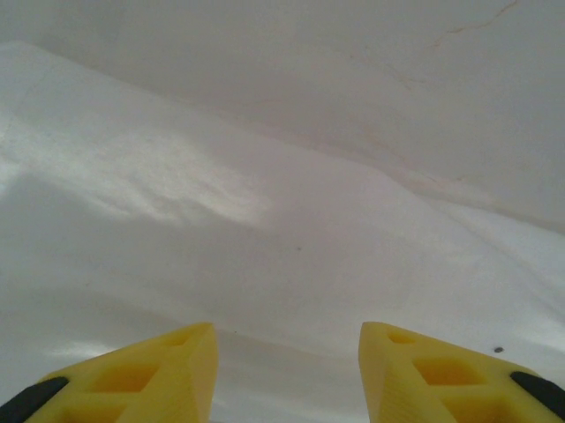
Checking: how far is pixel column 524, row 34 from my camera right now? No need to be exact. Don't use digits. -> One hundred sixty-nine millimetres
How far is pixel column 460, row 200 from where the picture was taken? No need to be exact. Don't use digits. -> One hundred sixty-four millimetres
distance camera pixel column 342, row 224
No need to be exact. Don't use digits. -> One hundred fifty-five millimetres
what's the real distance pixel column 342, row 224 to pixel column 460, row 200
No need to be exact. Don't use digits. -> Sixty millimetres
